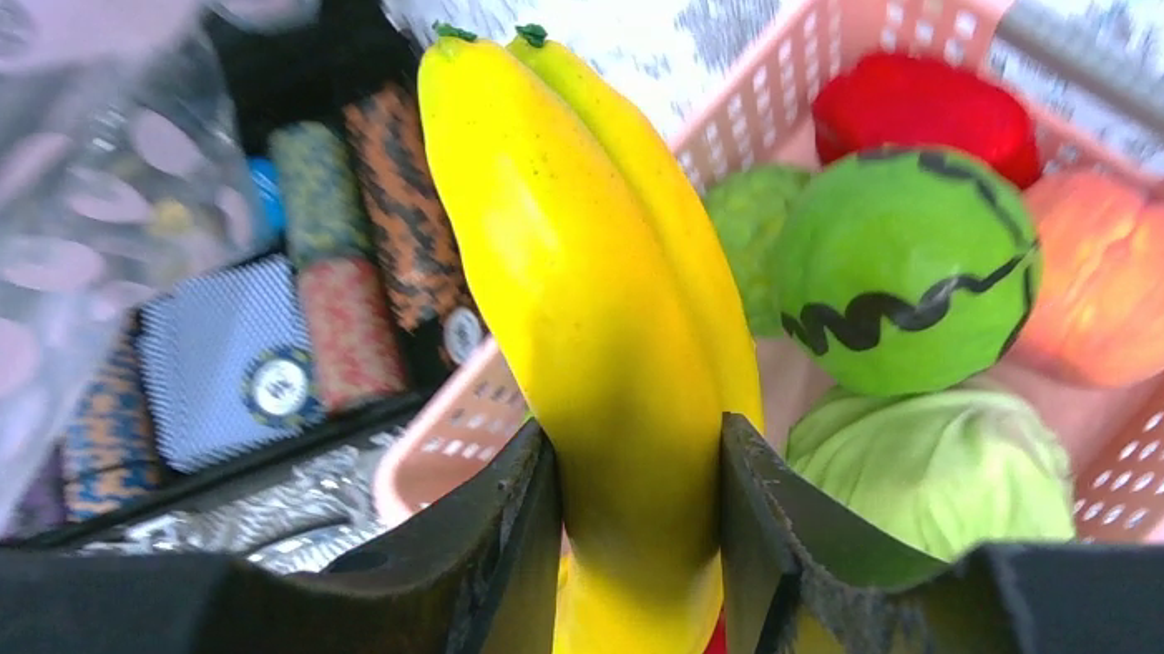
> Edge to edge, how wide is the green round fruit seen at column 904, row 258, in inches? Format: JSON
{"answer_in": 3}
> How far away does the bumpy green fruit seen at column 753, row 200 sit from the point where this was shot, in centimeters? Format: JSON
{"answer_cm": 27}
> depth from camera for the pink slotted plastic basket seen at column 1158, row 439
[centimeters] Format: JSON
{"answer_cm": 26}
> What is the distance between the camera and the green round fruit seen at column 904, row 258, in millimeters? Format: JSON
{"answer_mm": 202}
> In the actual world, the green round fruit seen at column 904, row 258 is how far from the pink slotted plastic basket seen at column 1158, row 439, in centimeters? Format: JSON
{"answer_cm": 14}
